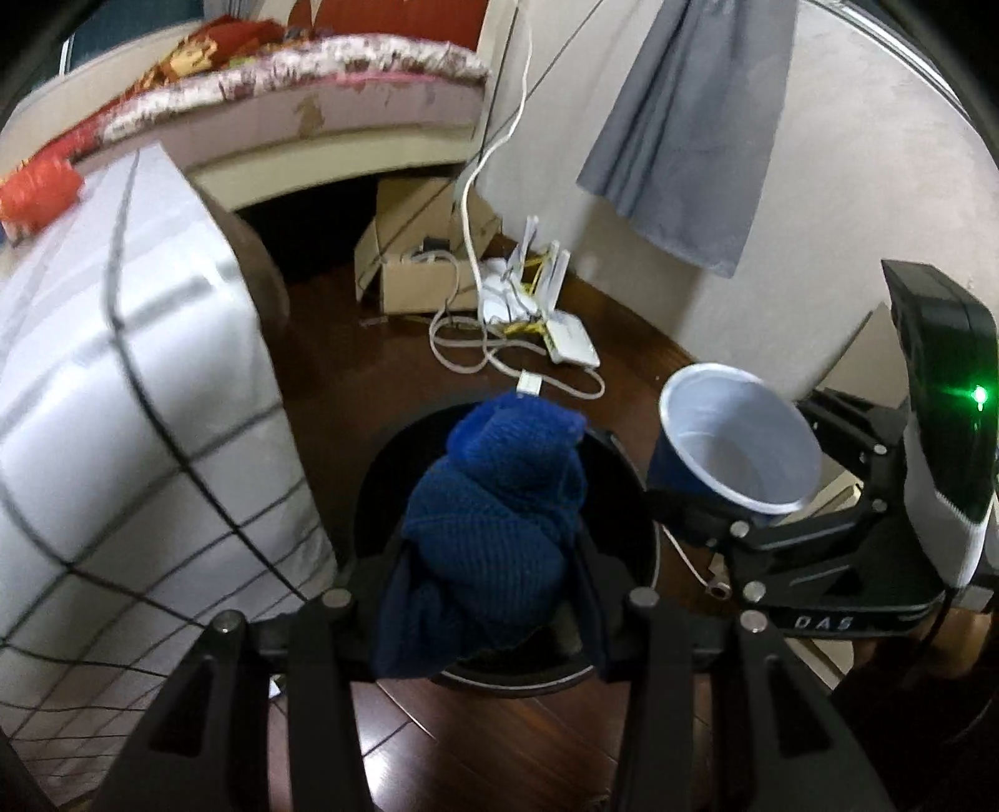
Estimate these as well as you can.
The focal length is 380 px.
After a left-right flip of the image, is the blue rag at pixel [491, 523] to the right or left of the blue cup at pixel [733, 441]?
right
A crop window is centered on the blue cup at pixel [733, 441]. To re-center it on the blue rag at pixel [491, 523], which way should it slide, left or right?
left
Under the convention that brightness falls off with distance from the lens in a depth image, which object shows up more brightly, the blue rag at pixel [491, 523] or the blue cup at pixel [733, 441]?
the blue rag
